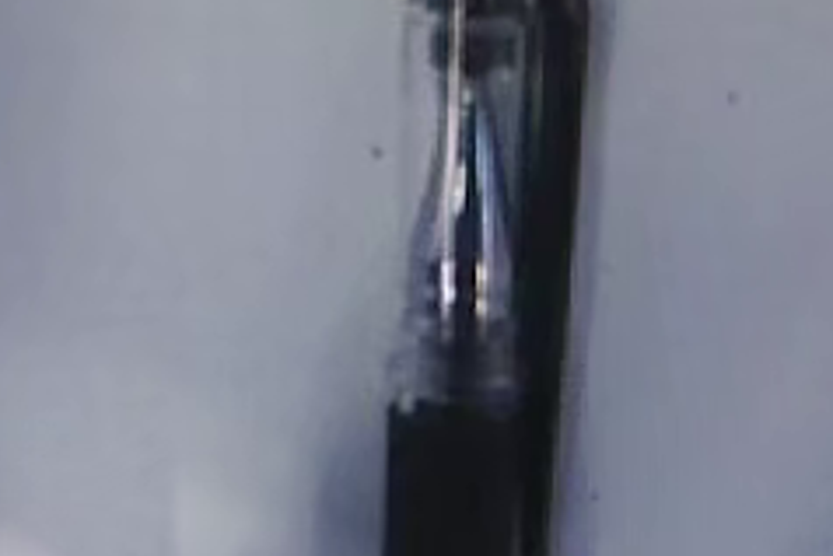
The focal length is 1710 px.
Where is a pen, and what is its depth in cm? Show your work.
Pixel: (453, 505)
Edge pixels: (383, 543), (547, 551)
Span in pixels = √((547 − 383)² + (551 − 543)²) = 164 px
Physical span ≈ 1.3 cm
Distance = focal length × physical span ÷ span in pixels = 1710 × 1.3 ÷ 164 = 13.6 cm
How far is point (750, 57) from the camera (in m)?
0.127
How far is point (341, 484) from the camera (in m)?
0.138
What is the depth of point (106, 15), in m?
0.133
